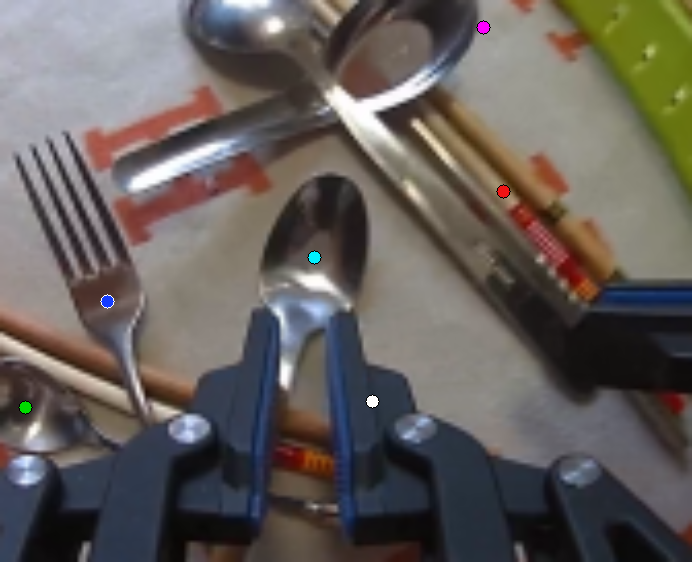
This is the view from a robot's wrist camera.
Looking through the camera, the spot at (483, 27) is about 7.4 inches away.
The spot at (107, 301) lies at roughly 5.5 inches from the camera.
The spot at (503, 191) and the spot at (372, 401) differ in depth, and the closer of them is the spot at (372, 401).
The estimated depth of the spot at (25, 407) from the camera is 4.8 inches.
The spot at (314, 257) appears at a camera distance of 5.9 inches.
